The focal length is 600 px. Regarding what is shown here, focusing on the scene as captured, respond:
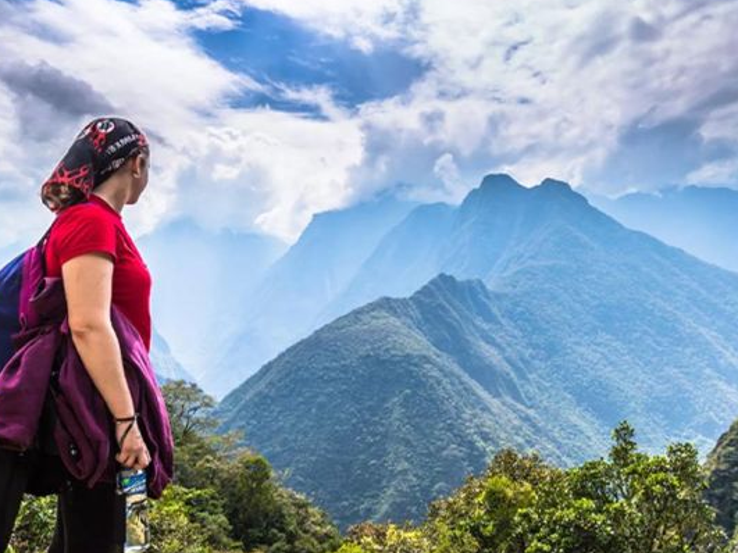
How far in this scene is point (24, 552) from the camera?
6.22 metres

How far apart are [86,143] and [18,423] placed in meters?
1.07

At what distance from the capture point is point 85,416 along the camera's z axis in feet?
6.72

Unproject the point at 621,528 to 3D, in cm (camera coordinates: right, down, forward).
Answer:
(515, 514, 1178)

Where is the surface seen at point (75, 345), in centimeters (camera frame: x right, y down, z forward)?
(-101, 24, 208)

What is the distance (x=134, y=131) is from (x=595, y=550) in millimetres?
11920

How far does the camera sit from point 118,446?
6.87ft

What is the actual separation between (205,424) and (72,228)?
4644 cm

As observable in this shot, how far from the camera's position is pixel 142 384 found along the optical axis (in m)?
2.27

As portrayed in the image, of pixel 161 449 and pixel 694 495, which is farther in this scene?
pixel 694 495

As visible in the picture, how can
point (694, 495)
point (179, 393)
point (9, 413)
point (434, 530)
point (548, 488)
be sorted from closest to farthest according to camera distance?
point (9, 413) < point (694, 495) < point (548, 488) < point (434, 530) < point (179, 393)

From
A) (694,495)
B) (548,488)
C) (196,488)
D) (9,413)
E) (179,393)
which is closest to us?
(9,413)

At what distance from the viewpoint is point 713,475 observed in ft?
212

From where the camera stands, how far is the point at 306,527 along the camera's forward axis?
39.8 m

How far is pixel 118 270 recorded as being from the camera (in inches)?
91.2

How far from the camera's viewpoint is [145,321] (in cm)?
243

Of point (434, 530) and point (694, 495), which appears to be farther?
point (434, 530)

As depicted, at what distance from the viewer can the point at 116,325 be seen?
7.41 ft

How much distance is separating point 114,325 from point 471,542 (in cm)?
1969

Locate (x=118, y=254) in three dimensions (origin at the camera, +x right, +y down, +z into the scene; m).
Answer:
(-0.93, -0.07, 2.28)

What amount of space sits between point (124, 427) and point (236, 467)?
38483 mm

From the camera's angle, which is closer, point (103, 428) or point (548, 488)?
point (103, 428)

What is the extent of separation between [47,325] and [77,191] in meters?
0.52
